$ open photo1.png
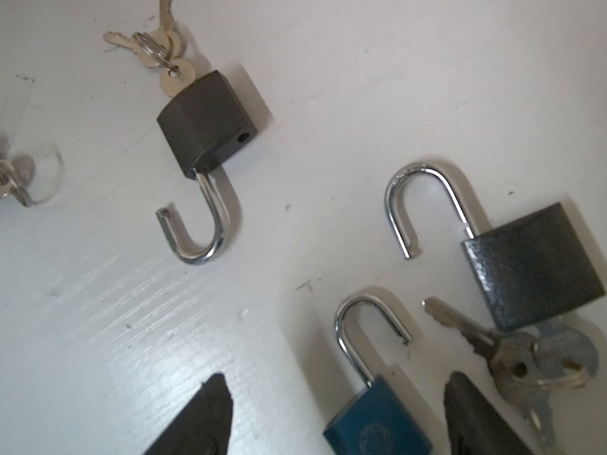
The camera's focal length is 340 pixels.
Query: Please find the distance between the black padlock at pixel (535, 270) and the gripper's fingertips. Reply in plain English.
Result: Something like 69 millimetres.
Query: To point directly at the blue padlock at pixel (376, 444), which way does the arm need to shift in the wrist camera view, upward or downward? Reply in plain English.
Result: Down, in the camera frame.
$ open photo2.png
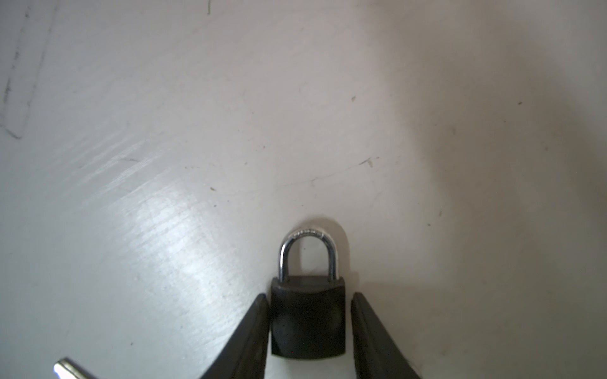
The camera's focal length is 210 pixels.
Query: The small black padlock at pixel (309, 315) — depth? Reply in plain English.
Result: 89 millimetres, roughly.
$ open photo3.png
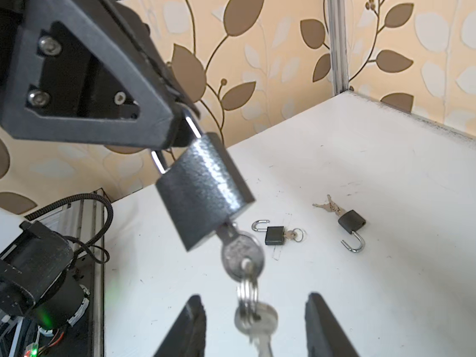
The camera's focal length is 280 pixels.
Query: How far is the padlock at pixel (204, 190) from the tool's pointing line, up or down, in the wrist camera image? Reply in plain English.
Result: Looks like 31 millimetres up.
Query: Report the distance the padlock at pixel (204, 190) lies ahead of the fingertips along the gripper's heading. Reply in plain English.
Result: It's 20 millimetres.
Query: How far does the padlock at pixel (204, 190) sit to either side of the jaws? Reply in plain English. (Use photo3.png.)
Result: Approximately 16 millimetres left.
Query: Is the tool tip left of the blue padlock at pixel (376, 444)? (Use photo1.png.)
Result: yes
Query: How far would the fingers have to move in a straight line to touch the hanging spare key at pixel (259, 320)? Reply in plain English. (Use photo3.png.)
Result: Looks like 4 millimetres.
